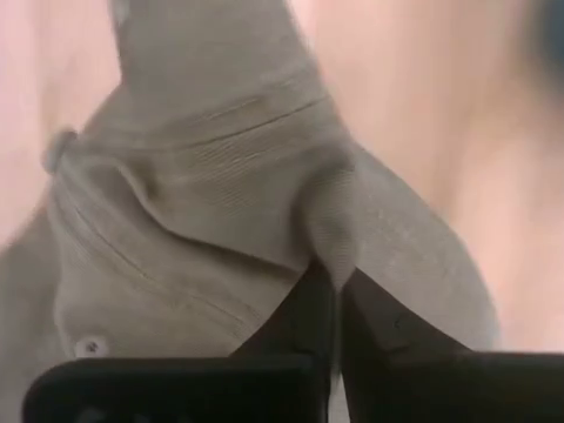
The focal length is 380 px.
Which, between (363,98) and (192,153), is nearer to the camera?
(192,153)

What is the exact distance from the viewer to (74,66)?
7.78 inches

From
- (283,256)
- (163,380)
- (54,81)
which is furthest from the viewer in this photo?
(54,81)

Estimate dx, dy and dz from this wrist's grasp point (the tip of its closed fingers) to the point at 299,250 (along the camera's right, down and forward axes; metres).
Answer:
(-0.007, -0.001, 0.064)

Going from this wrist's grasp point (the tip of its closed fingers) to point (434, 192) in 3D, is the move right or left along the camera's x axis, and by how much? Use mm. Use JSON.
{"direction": "right", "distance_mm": 75}

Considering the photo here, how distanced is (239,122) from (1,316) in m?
0.16

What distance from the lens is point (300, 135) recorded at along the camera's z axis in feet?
0.60

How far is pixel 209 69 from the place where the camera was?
0.18m

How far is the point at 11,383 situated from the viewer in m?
0.20

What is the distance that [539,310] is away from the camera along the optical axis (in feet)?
0.80

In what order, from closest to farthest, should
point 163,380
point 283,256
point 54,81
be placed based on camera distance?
point 163,380 < point 283,256 < point 54,81

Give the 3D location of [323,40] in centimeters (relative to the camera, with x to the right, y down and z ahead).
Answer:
(2.2, -9.0, 19.9)

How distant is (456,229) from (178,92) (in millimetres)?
175

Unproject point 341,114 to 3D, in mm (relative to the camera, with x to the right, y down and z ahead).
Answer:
(33, -53, 208)

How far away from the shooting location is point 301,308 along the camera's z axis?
0.244ft

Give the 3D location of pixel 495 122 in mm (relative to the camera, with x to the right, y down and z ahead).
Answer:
(122, -51, 213)

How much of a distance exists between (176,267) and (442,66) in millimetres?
174

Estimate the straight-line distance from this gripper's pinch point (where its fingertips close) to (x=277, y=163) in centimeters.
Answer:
8.2

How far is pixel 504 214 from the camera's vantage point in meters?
0.23

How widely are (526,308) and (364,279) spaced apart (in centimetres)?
21.3

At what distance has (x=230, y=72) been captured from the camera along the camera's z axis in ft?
0.58

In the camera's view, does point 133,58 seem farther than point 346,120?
No

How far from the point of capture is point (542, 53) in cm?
20.4

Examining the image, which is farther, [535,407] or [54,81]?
[54,81]

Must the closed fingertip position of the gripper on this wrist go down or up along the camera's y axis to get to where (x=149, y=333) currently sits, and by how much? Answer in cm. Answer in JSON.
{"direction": "down", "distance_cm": 3.7}

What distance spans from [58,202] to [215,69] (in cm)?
9.6

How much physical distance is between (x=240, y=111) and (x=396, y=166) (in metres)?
0.10
